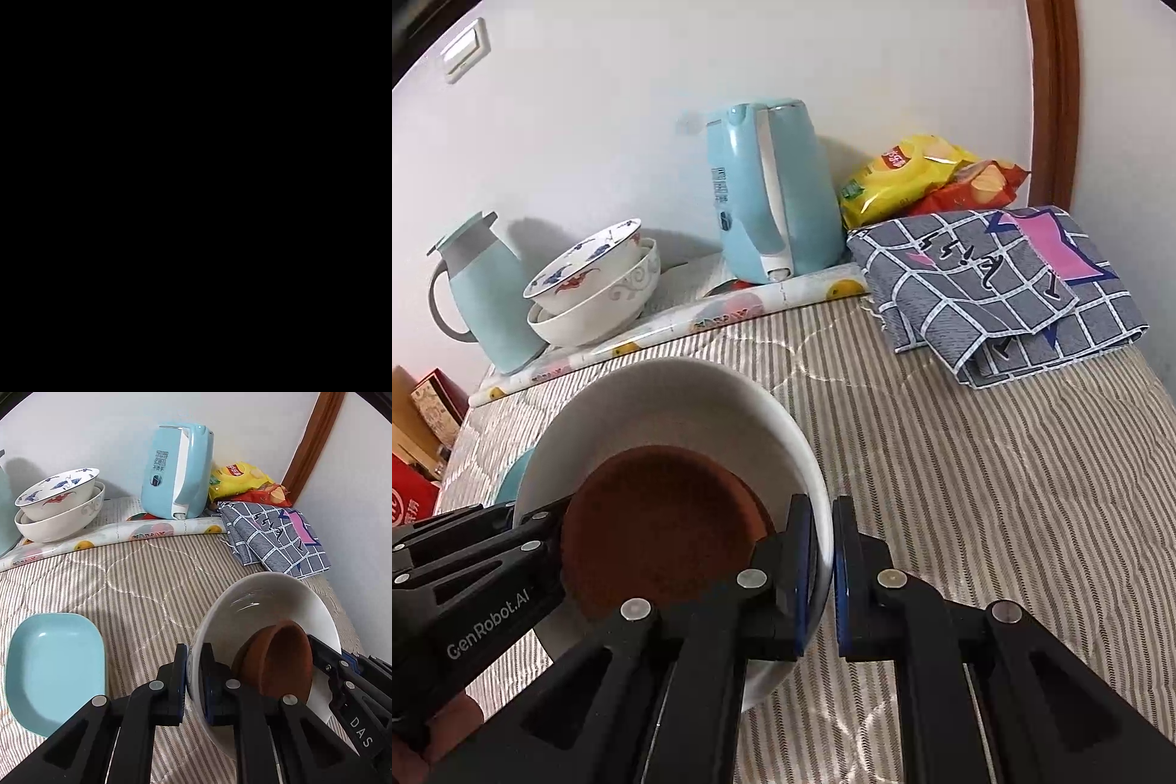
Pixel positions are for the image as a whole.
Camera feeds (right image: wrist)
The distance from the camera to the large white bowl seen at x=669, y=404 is 139 millimetres.
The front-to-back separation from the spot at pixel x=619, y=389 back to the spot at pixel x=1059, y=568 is 32 millimetres.
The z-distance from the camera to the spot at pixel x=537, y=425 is 371 millimetres.
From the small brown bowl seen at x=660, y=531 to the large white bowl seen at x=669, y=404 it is 48 millimetres.
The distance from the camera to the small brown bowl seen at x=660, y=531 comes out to 114 millimetres.
